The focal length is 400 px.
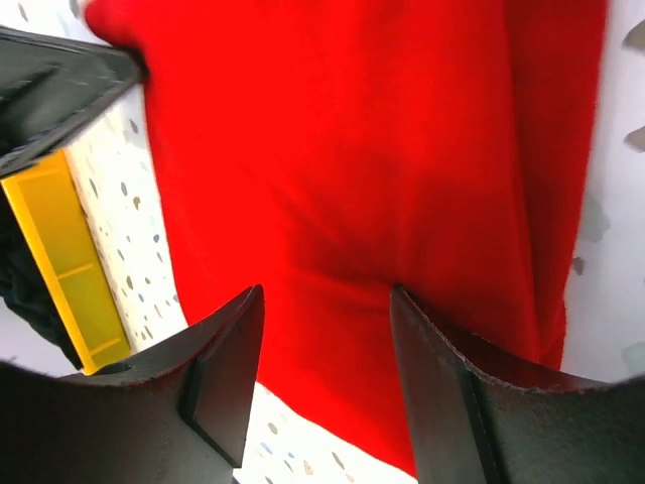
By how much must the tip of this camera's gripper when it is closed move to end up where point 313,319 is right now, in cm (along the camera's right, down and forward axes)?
(-0.6, 1.2, 2.1)

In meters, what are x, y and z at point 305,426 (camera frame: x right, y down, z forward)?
(-0.017, 0.119, 0.265)

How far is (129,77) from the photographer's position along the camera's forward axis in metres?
0.196

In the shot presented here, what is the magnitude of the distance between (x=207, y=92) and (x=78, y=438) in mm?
153

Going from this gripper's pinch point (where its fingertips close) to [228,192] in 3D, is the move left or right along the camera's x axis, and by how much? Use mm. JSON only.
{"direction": "left", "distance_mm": 46}

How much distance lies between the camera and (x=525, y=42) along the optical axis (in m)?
0.085

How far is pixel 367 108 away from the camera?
11.5 centimetres

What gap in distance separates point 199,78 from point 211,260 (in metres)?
0.094

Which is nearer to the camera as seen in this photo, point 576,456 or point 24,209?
point 576,456

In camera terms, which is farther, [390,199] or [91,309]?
[91,309]

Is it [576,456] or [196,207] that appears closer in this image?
[576,456]

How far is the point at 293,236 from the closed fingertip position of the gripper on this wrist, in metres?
0.029

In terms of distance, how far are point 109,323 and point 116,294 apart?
53 millimetres

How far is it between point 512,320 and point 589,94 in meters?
0.058

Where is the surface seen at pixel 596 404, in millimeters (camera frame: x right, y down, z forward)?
(27, 16, 40)

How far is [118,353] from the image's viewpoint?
55.5cm

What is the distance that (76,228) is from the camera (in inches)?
18.02

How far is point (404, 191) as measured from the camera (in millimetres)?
117

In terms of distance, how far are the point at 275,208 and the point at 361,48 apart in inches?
2.90

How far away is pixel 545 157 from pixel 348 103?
0.057 m

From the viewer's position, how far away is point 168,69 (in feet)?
0.595

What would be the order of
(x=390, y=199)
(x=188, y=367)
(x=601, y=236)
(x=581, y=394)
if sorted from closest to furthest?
1. (x=581, y=394)
2. (x=188, y=367)
3. (x=601, y=236)
4. (x=390, y=199)

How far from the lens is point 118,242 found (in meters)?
0.408

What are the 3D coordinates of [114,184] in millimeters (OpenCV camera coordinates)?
(-190, -57, 346)

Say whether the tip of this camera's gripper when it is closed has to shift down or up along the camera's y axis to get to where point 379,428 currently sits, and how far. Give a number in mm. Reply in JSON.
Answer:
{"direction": "down", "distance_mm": 58}

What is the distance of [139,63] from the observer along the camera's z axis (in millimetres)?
197

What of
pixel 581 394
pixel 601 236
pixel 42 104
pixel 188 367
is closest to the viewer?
pixel 581 394
